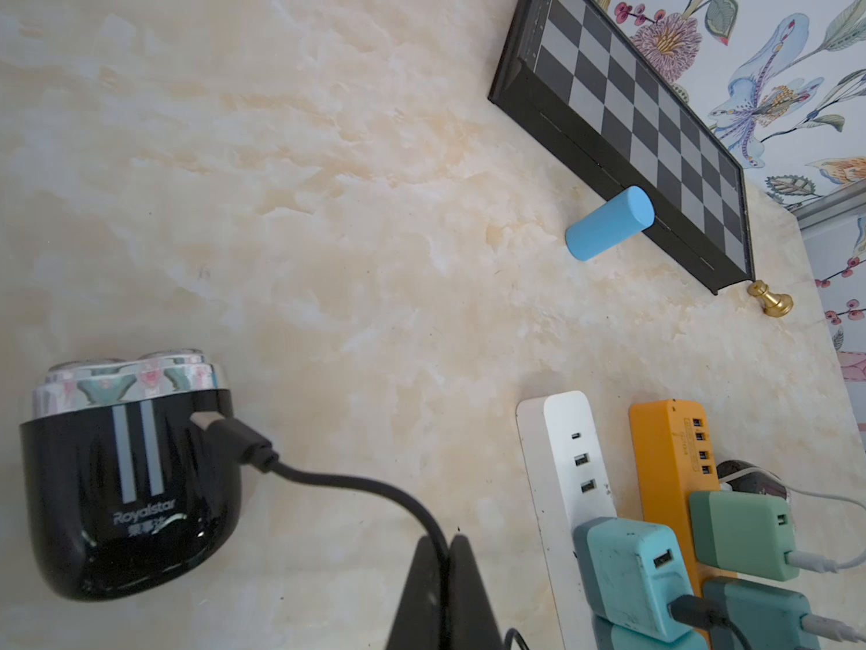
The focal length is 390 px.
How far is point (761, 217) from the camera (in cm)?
56.5
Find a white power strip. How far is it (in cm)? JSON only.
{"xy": [562, 432], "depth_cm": 22.2}
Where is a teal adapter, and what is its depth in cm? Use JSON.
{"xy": [632, 577], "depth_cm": 17.4}
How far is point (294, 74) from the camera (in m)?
0.225
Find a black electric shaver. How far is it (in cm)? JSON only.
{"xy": [129, 482], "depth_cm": 11.8}
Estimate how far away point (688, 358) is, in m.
0.364
